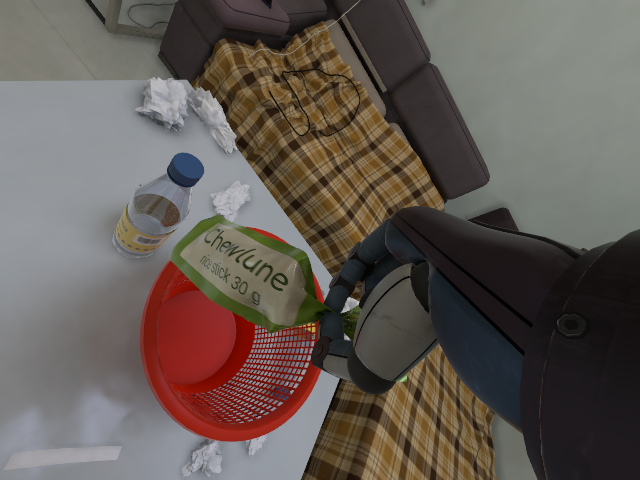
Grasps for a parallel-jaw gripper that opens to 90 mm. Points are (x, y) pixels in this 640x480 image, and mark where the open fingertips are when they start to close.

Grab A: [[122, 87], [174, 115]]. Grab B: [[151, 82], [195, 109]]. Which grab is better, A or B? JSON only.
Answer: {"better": "B", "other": "finger_hits_object"}

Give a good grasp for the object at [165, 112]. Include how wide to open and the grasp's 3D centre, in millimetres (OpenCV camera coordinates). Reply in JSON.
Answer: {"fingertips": [[140, 89], [190, 112]], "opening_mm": 90, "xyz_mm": [-313, -284, 499]}

